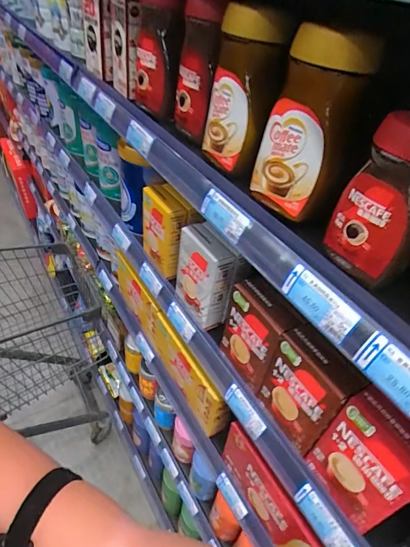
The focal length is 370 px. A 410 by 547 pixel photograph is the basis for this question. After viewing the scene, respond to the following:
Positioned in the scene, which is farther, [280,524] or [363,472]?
[280,524]

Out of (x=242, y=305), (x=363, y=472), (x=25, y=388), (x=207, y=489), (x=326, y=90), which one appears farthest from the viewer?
(x=25, y=388)

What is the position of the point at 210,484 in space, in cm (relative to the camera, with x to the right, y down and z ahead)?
(1.3, 49.6, 86.2)

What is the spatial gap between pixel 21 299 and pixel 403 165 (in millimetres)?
1241

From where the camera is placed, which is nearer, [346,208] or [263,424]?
[346,208]

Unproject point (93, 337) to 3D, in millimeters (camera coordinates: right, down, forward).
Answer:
(-389, 223, 1281)

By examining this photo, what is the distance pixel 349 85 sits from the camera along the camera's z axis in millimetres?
321

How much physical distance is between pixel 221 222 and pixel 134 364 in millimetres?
801

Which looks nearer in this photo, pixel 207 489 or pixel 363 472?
pixel 363 472

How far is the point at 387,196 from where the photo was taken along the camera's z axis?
0.975 feet

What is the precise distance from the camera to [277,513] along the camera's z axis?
0.59 meters

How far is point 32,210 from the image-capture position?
2.12 meters

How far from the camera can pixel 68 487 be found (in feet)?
1.09

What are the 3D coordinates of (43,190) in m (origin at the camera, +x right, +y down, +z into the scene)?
(-0.831, -0.427, 1.881)

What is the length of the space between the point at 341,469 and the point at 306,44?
44.8cm

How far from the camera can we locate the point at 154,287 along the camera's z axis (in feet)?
2.38

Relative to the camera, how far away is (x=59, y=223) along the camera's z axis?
1733 mm

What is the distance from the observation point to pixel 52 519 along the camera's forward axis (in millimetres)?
314

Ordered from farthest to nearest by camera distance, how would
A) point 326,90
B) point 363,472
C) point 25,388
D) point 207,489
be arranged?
point 25,388 > point 207,489 > point 363,472 > point 326,90

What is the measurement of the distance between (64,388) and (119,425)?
1.045 ft

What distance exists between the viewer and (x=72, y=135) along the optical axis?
3.502 ft

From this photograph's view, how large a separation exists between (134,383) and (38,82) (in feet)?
3.31

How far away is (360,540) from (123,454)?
44.45 inches
